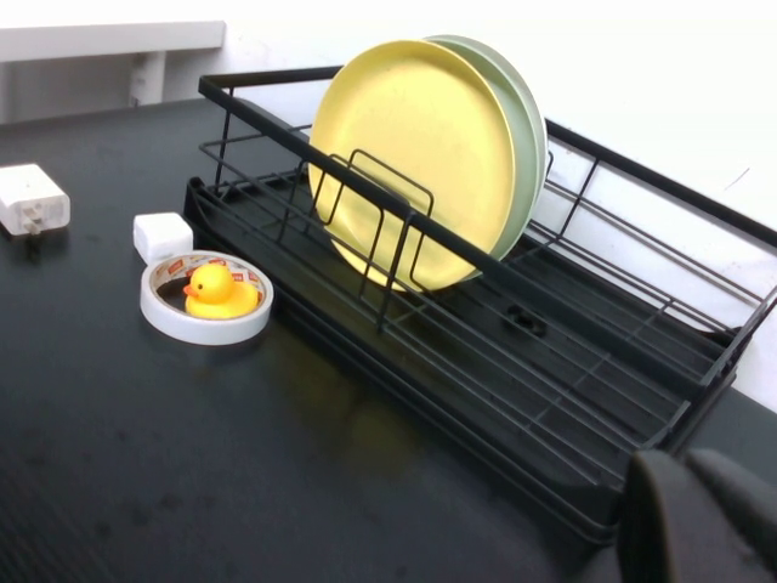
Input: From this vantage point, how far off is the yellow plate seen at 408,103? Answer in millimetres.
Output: 579mm
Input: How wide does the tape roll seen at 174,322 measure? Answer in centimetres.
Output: 8.8cm
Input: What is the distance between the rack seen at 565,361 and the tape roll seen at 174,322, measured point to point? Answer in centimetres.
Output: 29.8cm
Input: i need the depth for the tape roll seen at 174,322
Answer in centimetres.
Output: 49.6cm
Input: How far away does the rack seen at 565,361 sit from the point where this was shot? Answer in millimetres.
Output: 581mm
